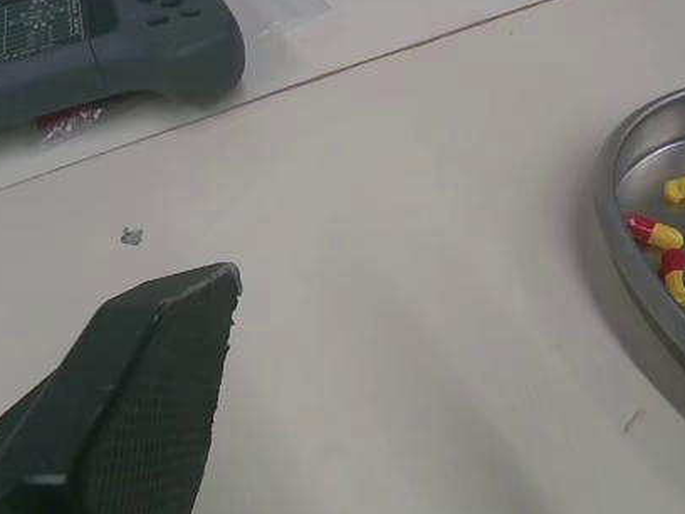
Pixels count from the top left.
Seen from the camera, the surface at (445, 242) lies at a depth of 0.218 meters.
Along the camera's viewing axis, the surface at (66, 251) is 0.242 meters out.
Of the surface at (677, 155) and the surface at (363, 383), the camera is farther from the surface at (677, 155).
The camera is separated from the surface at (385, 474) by 0.171 meters.
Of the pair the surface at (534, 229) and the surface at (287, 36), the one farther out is the surface at (287, 36).
